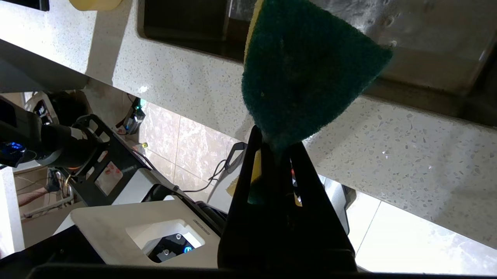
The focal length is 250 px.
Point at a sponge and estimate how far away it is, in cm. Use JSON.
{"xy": [315, 62], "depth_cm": 9.4}
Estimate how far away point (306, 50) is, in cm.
9.3
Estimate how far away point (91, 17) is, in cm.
46.9
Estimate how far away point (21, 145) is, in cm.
41.8
